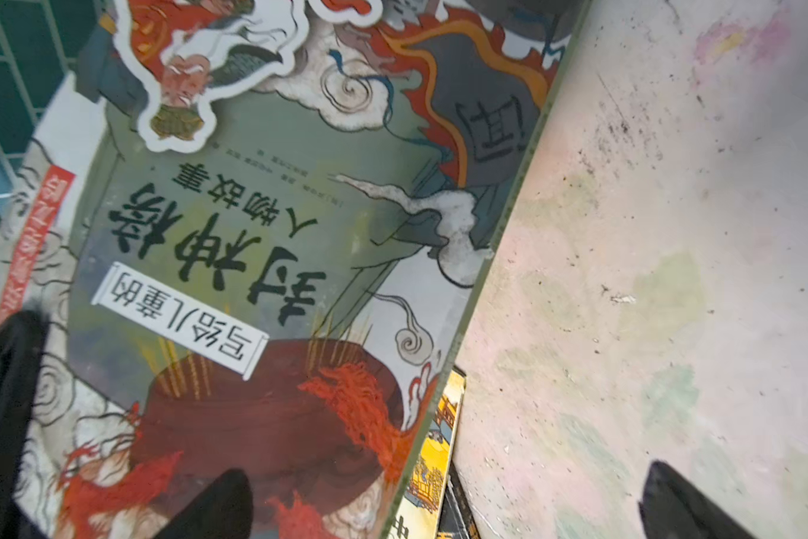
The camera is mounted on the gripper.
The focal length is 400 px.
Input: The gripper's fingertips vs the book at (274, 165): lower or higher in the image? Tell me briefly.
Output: In the image, the gripper's fingertips appear lower than the book at (274, 165).
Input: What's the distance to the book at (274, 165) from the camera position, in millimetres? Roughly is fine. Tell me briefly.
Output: Around 145 mm.
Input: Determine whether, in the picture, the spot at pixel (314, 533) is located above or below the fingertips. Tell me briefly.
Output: In the picture, the spot at pixel (314, 533) is below the fingertips.
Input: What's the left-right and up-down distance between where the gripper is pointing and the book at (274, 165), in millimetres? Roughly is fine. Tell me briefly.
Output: Jog 60 mm left and 50 mm up.
